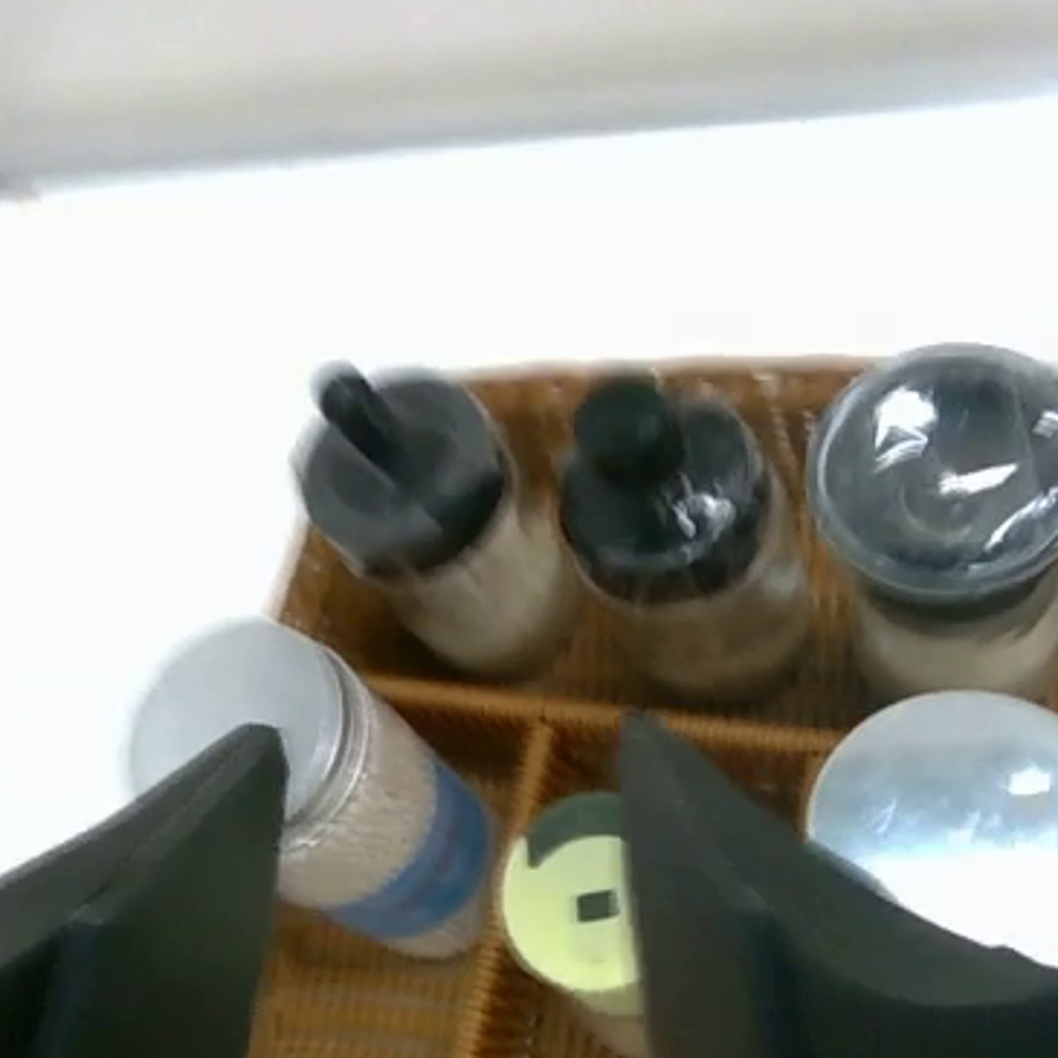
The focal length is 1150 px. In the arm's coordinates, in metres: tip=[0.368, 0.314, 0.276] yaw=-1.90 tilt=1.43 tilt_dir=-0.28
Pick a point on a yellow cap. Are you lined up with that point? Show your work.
Yellow cap: pixel (569, 920)
Spot straight below the gripper: (739, 1054)
Gap right in the picture ≈ -0.019 m
Gap up in the picture ≈ 0.013 m
Picture right, in the arm's axes = (cos(yaw), sin(yaw)) = (cos(-1.90), sin(-1.90)) = (-0.323, -0.946)
Picture up, in the arm's axes = (-sin(yaw), cos(yaw)) = (0.946, -0.323)
Move = gap right × picture right + gap up × picture up = -0.019 × (-0.323, -0.946) + 0.013 × (0.946, -0.323) = (0.018, 0.014) m
Goal = tip + move = (0.368, 0.314) + (0.018, 0.014) = (0.386, 0.328) m
Distance to move = √(0.018² + 0.014²) = 0.023 m
Lined up (within 0.02 m)? 0.023 ≥ 0.02, so no
